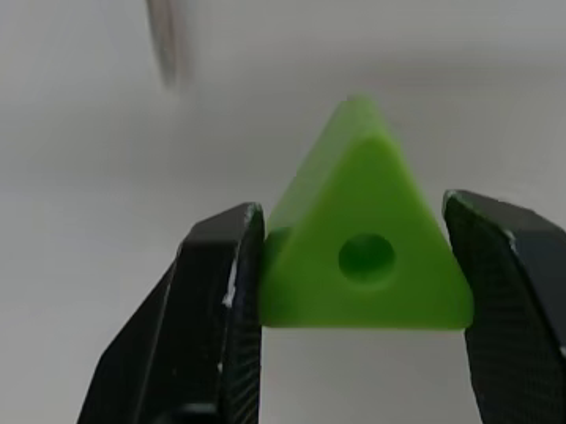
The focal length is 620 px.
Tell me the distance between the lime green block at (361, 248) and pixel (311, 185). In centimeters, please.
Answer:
1.3 cm
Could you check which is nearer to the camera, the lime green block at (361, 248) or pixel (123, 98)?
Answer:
the lime green block at (361, 248)
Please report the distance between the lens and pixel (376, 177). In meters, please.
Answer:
0.083 m
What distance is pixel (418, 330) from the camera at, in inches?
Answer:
3.4 in
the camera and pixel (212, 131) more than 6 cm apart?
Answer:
yes
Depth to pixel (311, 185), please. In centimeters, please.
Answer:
9.2 cm
